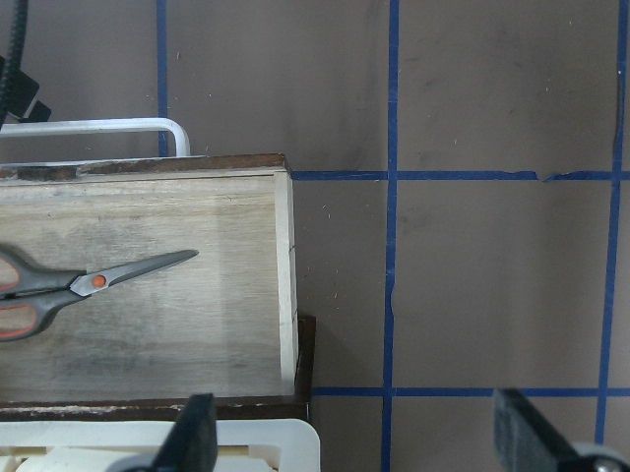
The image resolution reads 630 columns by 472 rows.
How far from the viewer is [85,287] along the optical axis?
371 millimetres

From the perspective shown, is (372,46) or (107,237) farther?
(372,46)

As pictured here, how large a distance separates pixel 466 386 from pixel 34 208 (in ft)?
1.496

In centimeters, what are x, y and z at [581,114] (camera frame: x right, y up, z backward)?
(27.7, 12.9, -47.7)

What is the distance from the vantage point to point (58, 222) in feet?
1.223

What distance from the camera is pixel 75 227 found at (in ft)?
1.224

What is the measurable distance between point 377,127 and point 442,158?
0.076 m

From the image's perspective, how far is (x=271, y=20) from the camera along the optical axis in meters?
0.472

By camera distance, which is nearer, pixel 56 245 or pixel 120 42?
pixel 56 245

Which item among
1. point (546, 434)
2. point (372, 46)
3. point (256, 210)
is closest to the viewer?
point (546, 434)

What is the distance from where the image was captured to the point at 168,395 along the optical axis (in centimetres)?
37.2

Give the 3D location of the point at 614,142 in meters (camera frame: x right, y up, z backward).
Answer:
(0.314, 0.101, -0.479)

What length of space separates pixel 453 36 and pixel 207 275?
34.6cm

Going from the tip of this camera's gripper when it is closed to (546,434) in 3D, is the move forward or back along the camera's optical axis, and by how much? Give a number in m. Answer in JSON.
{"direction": "back", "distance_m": 0.046}

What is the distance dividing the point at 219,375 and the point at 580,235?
0.396m

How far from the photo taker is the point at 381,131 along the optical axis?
18.92 inches

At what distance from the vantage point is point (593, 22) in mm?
469

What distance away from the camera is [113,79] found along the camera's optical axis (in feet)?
1.569

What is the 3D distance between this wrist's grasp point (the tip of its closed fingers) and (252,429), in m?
0.150

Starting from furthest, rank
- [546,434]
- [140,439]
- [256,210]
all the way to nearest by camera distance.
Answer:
[256,210] > [140,439] > [546,434]

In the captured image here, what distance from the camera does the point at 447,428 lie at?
0.507 metres

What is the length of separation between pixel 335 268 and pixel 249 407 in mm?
221

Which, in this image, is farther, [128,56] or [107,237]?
[128,56]

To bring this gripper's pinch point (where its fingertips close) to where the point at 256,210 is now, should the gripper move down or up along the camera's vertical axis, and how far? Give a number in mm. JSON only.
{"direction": "up", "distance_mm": 79}

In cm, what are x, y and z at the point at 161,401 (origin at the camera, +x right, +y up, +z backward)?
(-10.7, -11.4, -31.7)

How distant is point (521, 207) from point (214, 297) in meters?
0.332

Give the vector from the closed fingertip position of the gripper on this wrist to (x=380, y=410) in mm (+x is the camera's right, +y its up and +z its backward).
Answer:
(59, -134, -345)
